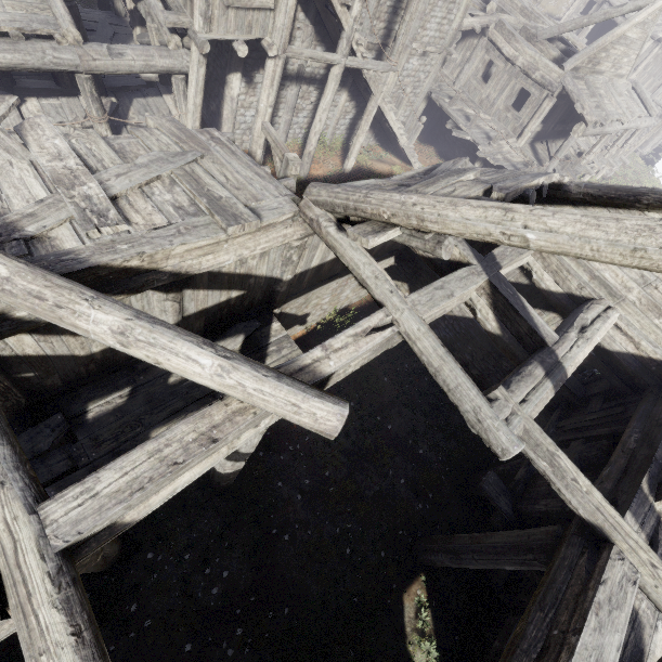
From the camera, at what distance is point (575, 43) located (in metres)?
20.7

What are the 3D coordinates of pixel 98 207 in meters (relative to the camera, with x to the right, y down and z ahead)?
(-2.87, -1.53, 4.28)

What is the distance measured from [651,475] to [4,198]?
935 centimetres

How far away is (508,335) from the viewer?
6277mm

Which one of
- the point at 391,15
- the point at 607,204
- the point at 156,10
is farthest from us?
the point at 391,15

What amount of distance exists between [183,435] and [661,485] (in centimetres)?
635

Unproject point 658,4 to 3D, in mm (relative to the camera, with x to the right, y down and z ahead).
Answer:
(14194, -14142, 14798)

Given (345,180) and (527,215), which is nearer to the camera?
(527,215)

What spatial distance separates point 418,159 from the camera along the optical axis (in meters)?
19.4

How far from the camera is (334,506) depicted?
338 inches

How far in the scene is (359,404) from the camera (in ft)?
33.9

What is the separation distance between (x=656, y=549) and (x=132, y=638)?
8608 millimetres

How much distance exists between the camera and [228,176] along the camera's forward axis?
5.54 metres

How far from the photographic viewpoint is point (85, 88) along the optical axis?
885 centimetres

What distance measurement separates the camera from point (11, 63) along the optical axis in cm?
776

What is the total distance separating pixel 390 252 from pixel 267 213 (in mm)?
5720

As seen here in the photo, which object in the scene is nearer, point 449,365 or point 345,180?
point 449,365

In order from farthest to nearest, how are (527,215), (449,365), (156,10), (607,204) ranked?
(156,10)
(607,204)
(449,365)
(527,215)

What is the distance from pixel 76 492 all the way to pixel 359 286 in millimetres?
9285

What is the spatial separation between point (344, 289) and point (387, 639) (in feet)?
28.0

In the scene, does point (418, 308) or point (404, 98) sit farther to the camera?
point (404, 98)

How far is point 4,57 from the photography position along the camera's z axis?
765 cm

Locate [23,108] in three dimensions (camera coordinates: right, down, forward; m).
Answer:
(-8.65, -6.25, 9.73)
